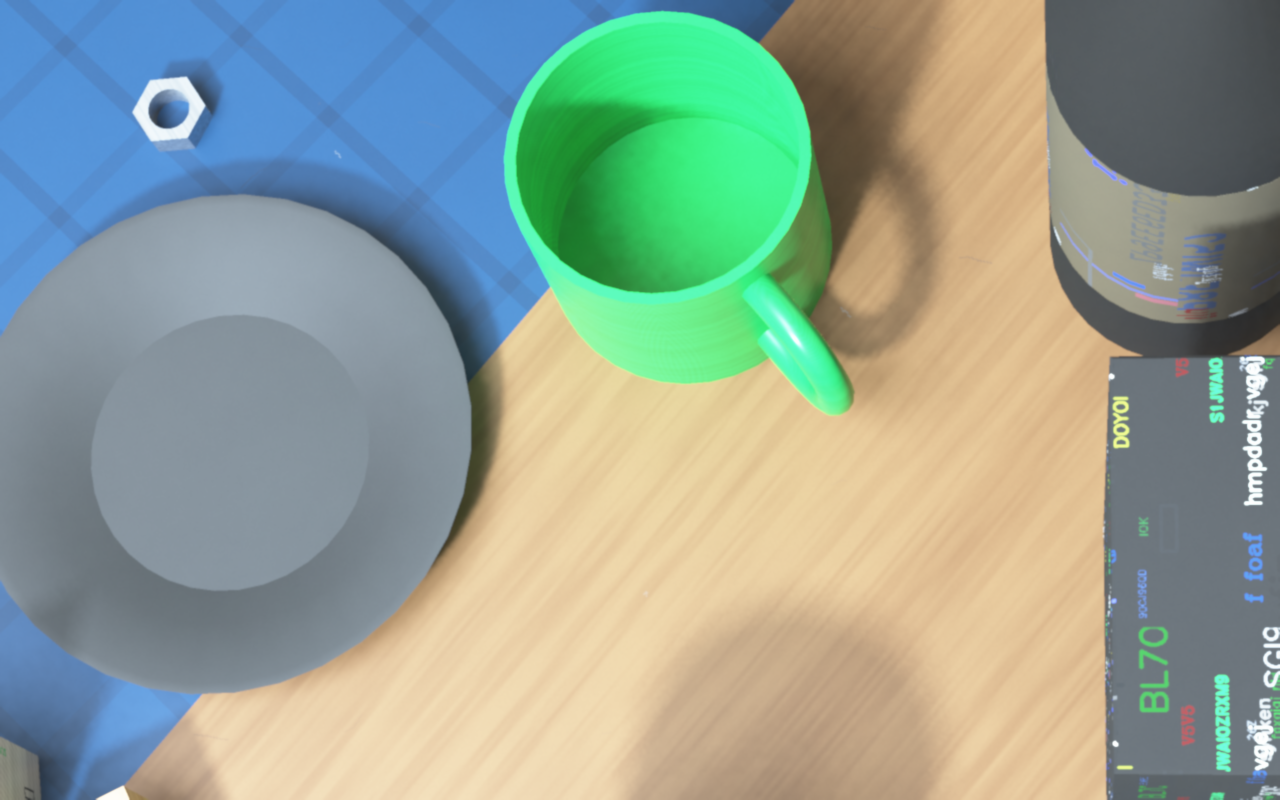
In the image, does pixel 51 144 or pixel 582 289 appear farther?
pixel 51 144

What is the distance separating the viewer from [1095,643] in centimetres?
93.3

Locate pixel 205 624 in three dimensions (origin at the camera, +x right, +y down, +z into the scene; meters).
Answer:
(-0.124, 0.064, 0.956)

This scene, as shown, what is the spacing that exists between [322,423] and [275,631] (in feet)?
0.211

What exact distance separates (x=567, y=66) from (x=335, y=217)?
0.099m

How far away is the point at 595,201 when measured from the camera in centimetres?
98.0

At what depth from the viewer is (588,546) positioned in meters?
0.958

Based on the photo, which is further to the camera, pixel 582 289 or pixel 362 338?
pixel 362 338

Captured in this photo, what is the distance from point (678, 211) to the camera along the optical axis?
97.6 cm

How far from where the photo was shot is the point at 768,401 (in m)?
0.963

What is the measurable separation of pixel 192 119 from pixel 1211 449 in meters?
0.364

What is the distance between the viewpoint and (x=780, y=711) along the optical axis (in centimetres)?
93.9

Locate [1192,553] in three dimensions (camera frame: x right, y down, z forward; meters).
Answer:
(0.126, 0.035, 0.760)

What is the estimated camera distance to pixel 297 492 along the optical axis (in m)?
0.969

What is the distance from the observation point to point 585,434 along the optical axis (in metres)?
0.967

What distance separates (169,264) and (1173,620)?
0.356 metres
